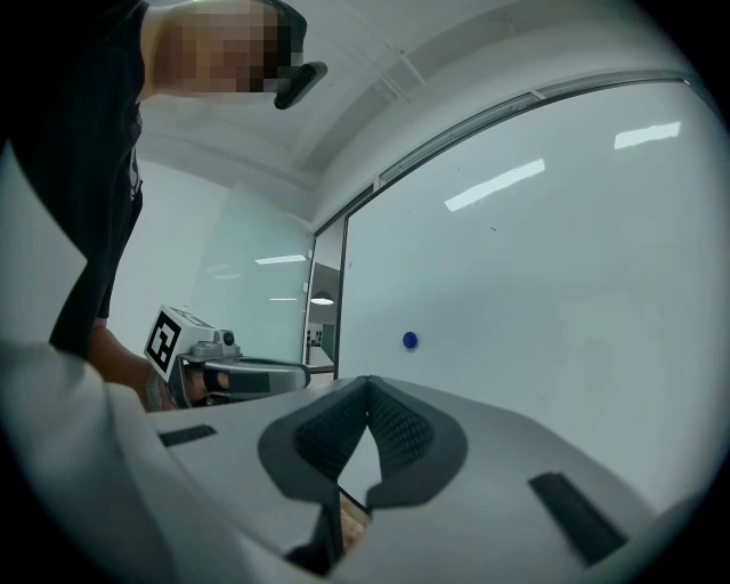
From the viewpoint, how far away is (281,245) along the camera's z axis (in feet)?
4.604

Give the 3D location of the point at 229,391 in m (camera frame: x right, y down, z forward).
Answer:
(-0.129, 0.095, 0.123)

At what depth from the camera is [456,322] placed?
0.830ft

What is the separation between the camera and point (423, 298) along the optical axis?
308 millimetres

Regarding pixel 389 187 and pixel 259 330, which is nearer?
pixel 389 187

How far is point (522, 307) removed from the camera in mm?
184

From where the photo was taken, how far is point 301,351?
58.24 inches

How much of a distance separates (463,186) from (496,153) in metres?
0.100

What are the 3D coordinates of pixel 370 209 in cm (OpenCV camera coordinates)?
(1.1, -25.2, 50.3)

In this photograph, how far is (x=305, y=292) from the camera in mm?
1580

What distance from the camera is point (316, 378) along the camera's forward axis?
1.771 meters

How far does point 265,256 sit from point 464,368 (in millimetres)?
1485

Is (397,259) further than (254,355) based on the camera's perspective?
No

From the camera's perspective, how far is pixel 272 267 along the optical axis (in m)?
1.325

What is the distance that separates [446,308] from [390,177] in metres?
1.132

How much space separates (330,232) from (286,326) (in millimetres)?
1058

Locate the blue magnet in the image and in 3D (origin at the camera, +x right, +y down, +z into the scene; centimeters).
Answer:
(410, 340), at (7.9, 9.1, 30.3)

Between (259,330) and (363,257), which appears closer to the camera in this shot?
(363,257)
